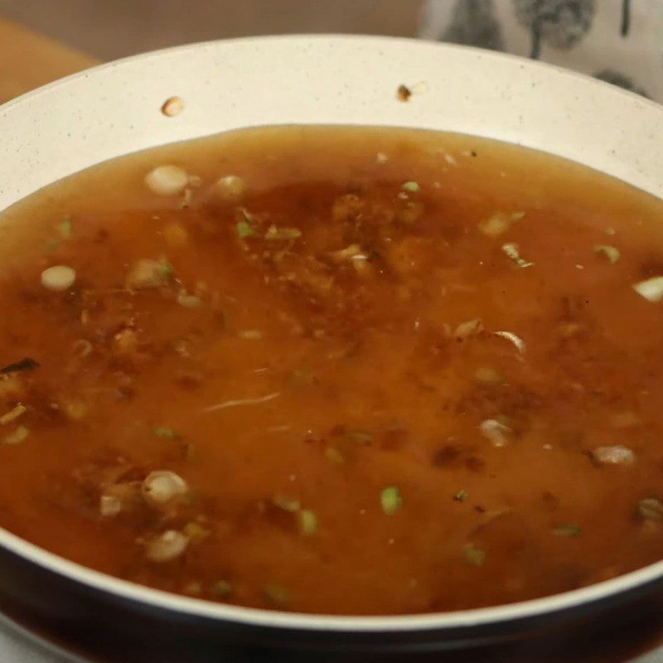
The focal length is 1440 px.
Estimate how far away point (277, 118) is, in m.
0.58
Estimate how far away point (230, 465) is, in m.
0.45
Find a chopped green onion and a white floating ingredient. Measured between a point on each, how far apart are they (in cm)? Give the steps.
Chopped green onion: at (500, 223), depth ≈ 53.9 cm
White floating ingredient: at (166, 180), depth ≈ 55.0 cm
Gap in the image plane ≈ 12.7 cm
Depth gap = 55.0 - 53.9 = 1.1 cm
Distance = √(gap in the image plane² + depth gap²) = √(12.7² + 1.1²) = 12.7 cm
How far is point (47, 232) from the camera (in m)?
0.53
